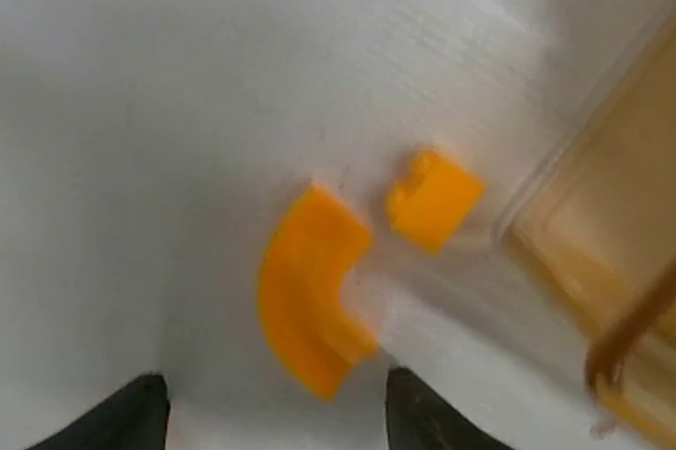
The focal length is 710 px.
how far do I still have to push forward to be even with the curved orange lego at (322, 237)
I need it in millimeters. 15 millimeters
